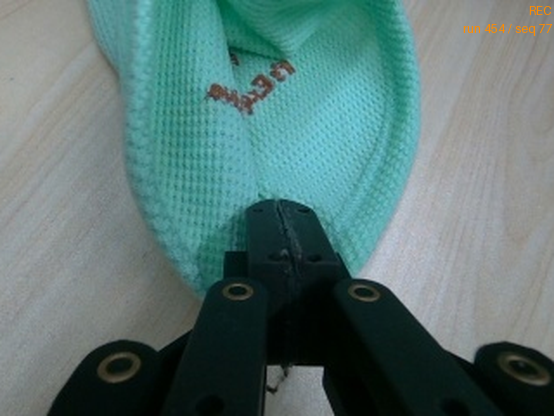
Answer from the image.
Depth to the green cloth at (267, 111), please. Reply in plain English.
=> I'd estimate 11.1 cm.
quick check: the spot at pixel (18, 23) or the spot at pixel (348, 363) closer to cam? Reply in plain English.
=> The spot at pixel (348, 363).
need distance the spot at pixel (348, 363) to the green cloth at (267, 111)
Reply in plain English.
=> Estimated: 7.3 cm.
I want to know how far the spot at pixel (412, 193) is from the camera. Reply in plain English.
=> About 13.4 cm from the camera.
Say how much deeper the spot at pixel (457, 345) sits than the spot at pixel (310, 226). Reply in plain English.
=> 3.1 cm more distance.
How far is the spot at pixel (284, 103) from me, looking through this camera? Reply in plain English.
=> Depth: 11.4 cm.
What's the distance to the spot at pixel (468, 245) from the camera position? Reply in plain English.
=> I'd say 13.2 cm.
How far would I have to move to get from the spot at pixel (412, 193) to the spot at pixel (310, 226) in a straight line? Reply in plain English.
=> Around 6.1 cm.
